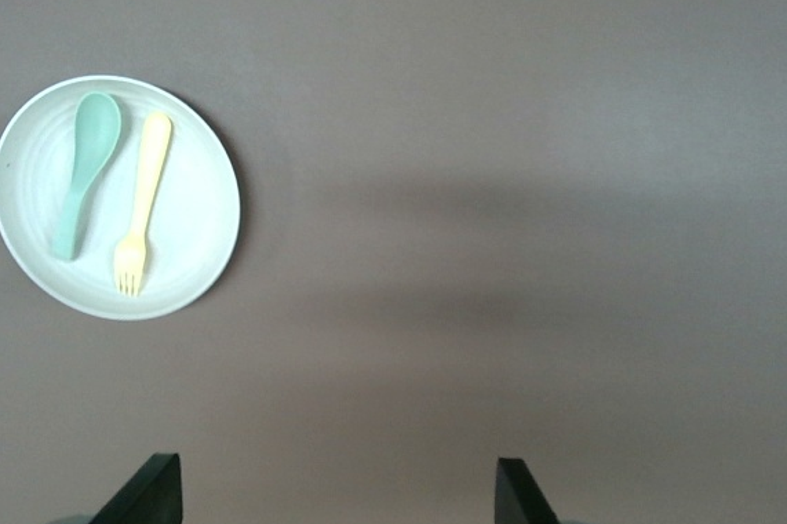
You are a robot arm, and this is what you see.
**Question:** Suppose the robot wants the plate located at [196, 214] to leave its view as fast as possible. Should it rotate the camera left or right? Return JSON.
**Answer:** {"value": "right"}

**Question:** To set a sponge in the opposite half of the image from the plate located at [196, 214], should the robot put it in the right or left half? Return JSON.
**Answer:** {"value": "right"}

